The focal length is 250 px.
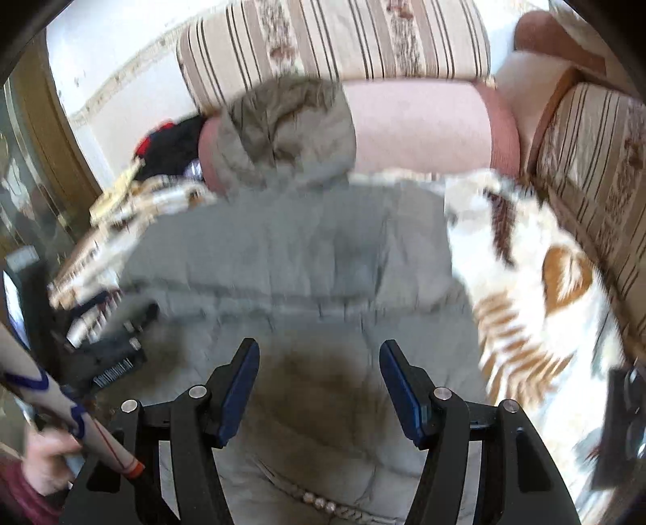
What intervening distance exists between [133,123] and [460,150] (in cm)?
119.4

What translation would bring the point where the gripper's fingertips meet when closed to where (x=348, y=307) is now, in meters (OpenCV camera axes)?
(0.026, -0.009, 0.106)

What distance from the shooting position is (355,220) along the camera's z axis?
9.89 inches

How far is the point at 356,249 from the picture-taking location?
232mm

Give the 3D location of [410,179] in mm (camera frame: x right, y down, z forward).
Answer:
(186, -204, 459)

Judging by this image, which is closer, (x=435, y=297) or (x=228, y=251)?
(x=435, y=297)

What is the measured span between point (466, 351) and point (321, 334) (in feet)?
0.449

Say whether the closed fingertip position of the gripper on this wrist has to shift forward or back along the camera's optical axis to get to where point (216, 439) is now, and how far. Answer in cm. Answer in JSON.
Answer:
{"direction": "back", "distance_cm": 7.2}

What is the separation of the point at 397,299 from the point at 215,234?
226 mm

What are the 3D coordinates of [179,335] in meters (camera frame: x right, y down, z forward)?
(-0.167, 0.067, 0.258)

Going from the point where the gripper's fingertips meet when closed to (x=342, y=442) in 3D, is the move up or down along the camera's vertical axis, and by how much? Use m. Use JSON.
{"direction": "down", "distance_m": 0.092}

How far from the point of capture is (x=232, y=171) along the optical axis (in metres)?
0.420

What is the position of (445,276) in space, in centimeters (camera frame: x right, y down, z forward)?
(12.7, -0.2, 22.7)

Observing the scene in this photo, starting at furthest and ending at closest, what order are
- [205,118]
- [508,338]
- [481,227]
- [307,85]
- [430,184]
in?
[205,118] > [430,184] > [307,85] > [481,227] > [508,338]

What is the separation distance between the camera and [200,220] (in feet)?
1.027

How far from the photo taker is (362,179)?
0.467 m

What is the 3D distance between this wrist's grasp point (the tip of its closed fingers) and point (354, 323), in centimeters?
11.2

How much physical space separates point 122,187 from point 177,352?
77.9cm

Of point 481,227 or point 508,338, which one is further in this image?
point 481,227

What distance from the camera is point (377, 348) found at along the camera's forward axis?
0.214 metres

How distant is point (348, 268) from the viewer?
0.739 feet

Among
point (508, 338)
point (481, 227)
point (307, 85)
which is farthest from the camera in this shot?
point (307, 85)

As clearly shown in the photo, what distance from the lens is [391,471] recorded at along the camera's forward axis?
138 mm

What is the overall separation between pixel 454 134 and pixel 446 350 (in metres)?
0.446

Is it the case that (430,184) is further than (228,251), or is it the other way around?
(430,184)

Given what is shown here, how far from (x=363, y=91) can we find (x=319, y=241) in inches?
16.19

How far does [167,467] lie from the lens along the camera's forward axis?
0.150m
